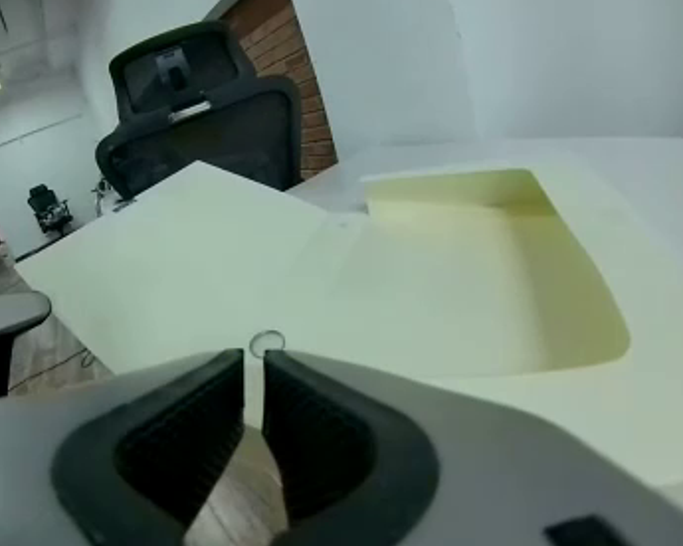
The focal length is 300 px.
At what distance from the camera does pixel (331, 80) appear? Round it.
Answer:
27 inches
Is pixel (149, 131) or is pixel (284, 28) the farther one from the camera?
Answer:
Pixel (284, 28)
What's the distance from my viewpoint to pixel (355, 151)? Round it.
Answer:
31 inches
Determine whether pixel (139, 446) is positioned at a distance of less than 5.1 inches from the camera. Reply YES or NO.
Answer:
YES
